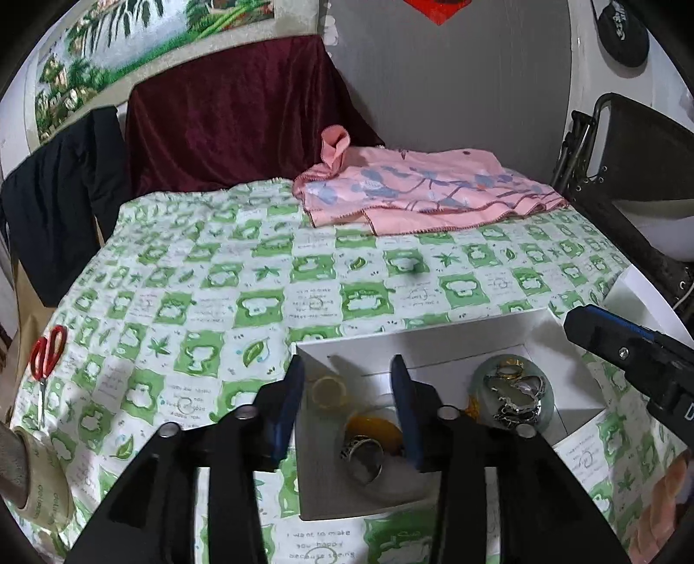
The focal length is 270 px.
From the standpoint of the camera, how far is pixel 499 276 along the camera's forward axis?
10.00 inches

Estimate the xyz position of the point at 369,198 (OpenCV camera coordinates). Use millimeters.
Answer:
(29, -133, 351)

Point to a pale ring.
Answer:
[330,392]

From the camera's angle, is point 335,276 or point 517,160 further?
point 517,160

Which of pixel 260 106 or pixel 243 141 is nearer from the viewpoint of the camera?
pixel 260 106

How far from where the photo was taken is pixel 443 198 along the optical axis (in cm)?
36.2

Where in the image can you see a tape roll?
(39, 485)

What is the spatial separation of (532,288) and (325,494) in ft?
0.891

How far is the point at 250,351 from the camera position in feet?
0.624

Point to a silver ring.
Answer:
[362,455]

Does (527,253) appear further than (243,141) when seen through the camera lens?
No

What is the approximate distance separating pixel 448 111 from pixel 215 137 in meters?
0.571

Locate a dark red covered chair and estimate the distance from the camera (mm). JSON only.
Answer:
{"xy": [234, 113], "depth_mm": 363}

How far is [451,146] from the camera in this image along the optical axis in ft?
2.024

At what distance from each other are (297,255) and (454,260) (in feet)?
0.555

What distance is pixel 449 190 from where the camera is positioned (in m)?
0.370

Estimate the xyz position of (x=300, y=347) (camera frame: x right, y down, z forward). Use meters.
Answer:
(-0.027, 0.029, 0.146)

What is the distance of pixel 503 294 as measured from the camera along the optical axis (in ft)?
0.767

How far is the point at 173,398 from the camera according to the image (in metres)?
0.155

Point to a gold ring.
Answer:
(507, 372)

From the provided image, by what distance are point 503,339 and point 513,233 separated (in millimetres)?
225

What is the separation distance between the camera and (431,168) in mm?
491

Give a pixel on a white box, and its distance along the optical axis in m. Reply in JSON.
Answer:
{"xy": [416, 347], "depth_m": 0.162}
